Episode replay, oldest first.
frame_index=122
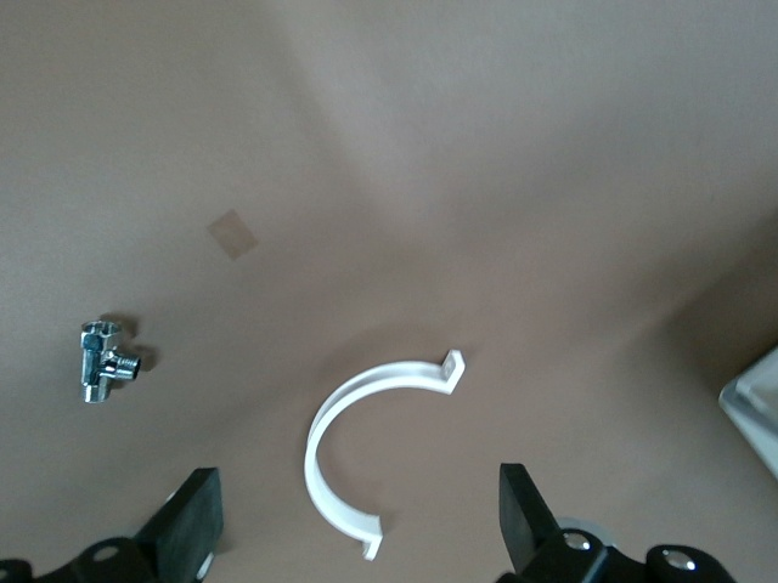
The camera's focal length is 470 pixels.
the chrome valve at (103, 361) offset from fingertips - left: 19.4 cm, up: 0.2 cm and forward: 16.7 cm
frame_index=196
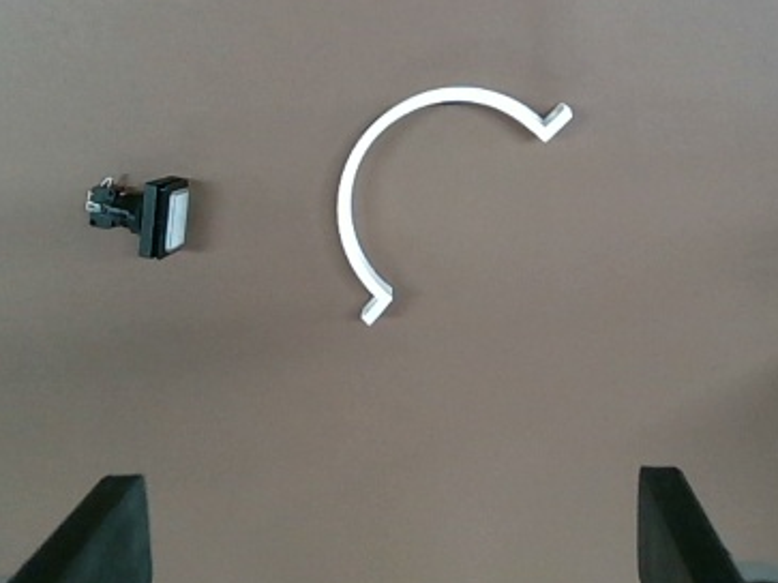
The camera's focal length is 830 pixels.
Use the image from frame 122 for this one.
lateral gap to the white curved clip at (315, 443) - left: 5.1 cm
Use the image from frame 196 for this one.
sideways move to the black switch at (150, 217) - left: 18.5 cm
